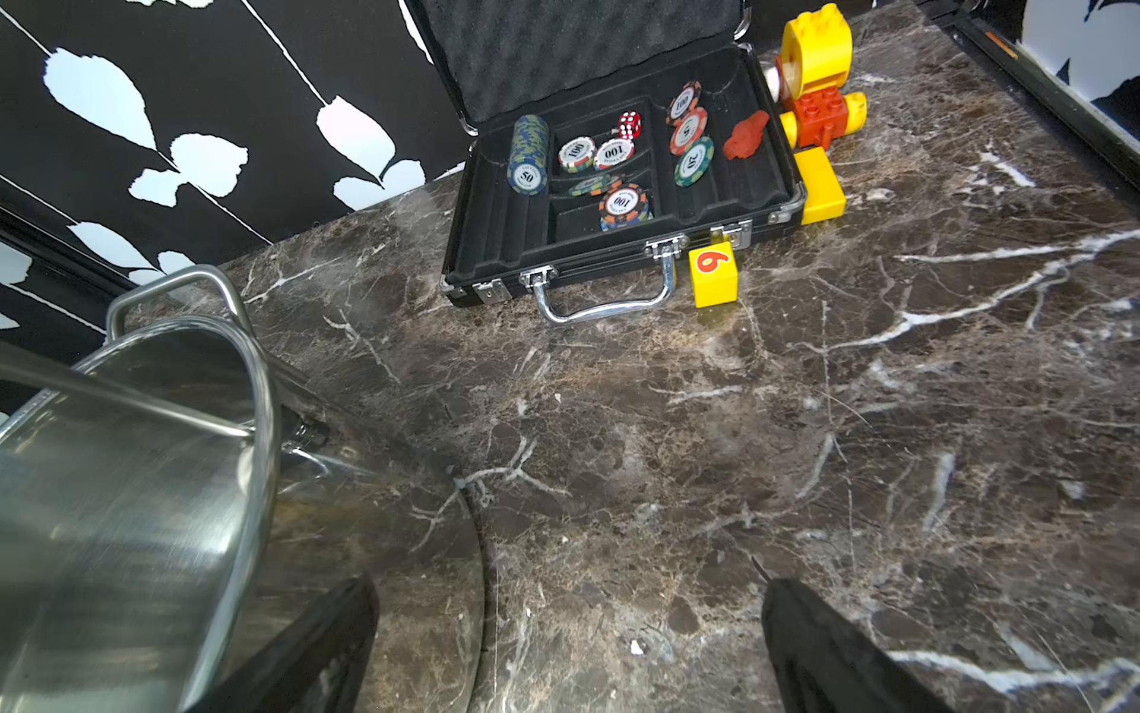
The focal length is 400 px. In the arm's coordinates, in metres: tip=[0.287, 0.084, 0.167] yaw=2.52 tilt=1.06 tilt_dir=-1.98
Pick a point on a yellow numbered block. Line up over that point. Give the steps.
Yellow numbered block: at (825, 204)
Going straight down, the gripper lands at: (663, 616)
Error right in the image ≈ 0.140 m
Error up in the image ≈ 0.224 m
Image right, in the arm's axes = (cos(yaw), sin(yaw)) = (cos(2.52), sin(2.52)) = (-0.813, 0.582)
Image up, in the arm's axes = (-sin(yaw), cos(yaw)) = (-0.582, -0.813)
Move = error right × image right + error up × image up = 0.140 × (-0.813, 0.582) + 0.224 × (-0.582, -0.813) = (-0.244, -0.101) m
Goal = tip + move = (0.287, 0.084) + (-0.244, -0.101) = (0.043, -0.017) m
Length of the move = √((-0.244)² + (-0.101)²) = 0.264 m
Lined up already (within 0.02 m)? 0.264 ≥ 0.02, so no
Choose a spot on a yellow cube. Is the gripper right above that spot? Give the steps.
Yellow cube: at (714, 273)
Going straight down, the gripper lands at: (663, 616)
Error right in the image ≈ 0.061 m
Error up in the image ≈ 0.180 m
Image right, in the arm's axes = (cos(yaw), sin(yaw)) = (cos(2.52), sin(2.52)) = (-0.813, 0.582)
Image up, in the arm's axes = (-sin(yaw), cos(yaw)) = (-0.582, -0.813)
Move = error right × image right + error up × image up = 0.061 × (-0.813, 0.582) + 0.180 × (-0.582, -0.813) = (-0.154, -0.111) m
Goal = tip + move = (0.287, 0.084) + (-0.154, -0.111) = (0.133, -0.027) m
Length of the move = √((-0.154)² + (-0.111)²) = 0.190 m
Lined up (within 0.02 m)? 0.190 ≥ 0.02, so no
